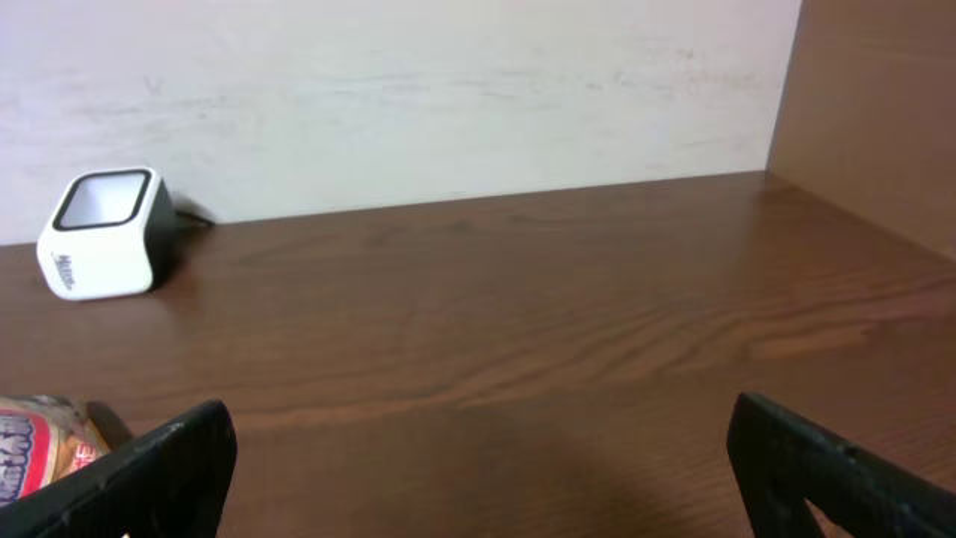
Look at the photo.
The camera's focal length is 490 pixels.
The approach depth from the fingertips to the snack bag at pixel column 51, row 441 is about 11.4 cm.
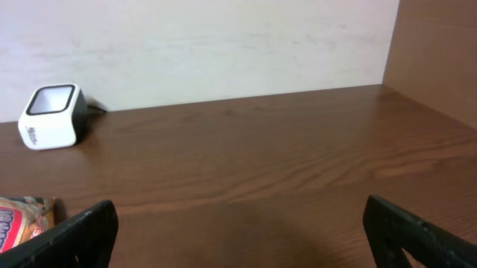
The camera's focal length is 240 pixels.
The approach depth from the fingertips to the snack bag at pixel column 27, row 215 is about 11.9 cm.
